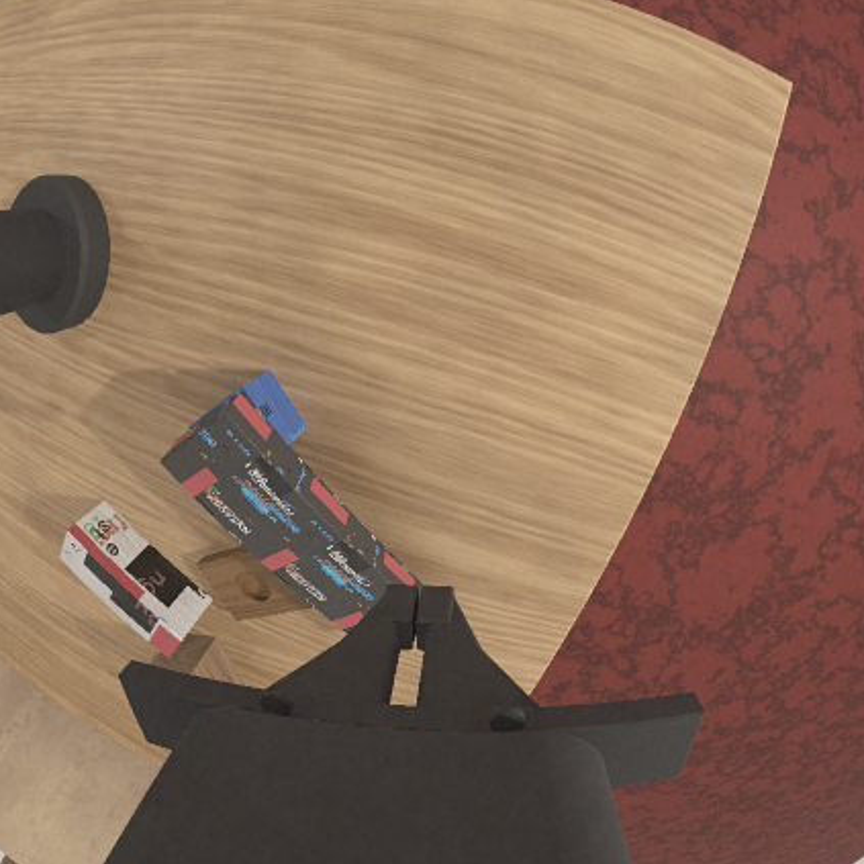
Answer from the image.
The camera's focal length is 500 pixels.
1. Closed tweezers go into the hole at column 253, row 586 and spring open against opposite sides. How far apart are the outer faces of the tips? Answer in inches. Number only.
1
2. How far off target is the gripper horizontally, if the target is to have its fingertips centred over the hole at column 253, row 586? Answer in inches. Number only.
6
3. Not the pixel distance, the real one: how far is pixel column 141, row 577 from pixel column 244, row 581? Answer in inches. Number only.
3
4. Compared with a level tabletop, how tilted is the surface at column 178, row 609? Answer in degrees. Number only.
90
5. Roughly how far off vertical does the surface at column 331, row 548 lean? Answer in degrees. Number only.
78
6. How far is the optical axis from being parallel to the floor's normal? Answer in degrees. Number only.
24
